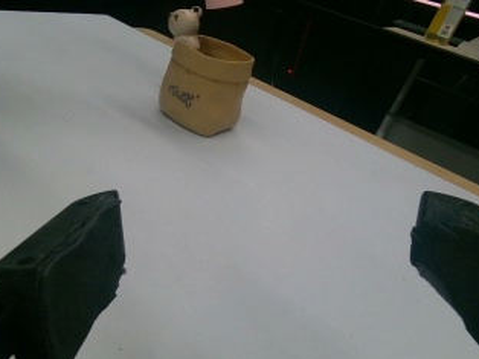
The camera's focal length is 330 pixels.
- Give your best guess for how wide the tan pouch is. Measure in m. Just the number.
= 0.075
